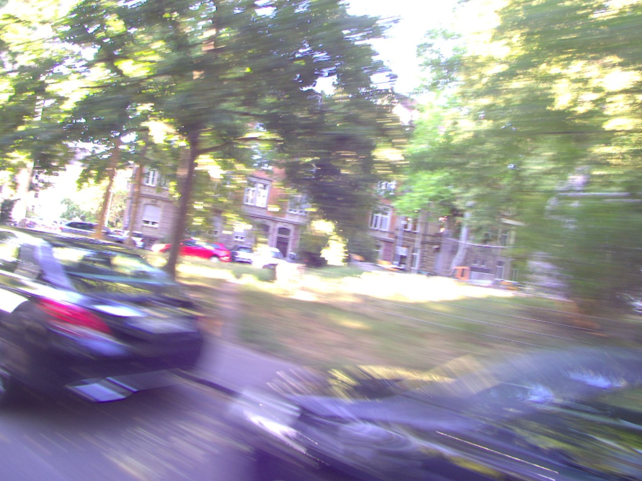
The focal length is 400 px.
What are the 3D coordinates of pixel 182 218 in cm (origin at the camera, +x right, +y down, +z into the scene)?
(-339, -52, 974)

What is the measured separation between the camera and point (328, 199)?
680 cm

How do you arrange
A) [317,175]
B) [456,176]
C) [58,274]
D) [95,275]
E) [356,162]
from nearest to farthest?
[58,274] < [95,275] < [456,176] < [317,175] < [356,162]

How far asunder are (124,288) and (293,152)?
3.47 m

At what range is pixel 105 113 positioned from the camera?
5857 mm

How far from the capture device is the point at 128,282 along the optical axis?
3.73 metres

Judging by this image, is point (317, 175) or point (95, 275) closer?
point (95, 275)

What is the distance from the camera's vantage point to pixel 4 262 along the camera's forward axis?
3.65m

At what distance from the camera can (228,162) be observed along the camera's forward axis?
230 inches

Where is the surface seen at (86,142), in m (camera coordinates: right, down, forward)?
(-3.69, -1.49, 6.26)

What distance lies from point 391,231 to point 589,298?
3767 cm

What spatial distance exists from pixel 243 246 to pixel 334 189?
27983mm

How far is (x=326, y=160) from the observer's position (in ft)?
22.8

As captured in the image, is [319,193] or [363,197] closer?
[319,193]

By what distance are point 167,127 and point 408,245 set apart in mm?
41427

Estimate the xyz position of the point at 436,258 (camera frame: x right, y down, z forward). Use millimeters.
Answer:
(13171, 2031, 46467)

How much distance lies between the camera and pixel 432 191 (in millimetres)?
25712

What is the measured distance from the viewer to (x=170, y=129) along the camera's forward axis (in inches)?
226

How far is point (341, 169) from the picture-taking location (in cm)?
870

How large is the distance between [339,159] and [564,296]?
4893 mm

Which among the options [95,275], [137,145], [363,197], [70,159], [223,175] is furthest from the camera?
[137,145]

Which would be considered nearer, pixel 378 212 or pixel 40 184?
pixel 40 184

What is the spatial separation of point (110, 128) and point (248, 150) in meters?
2.05
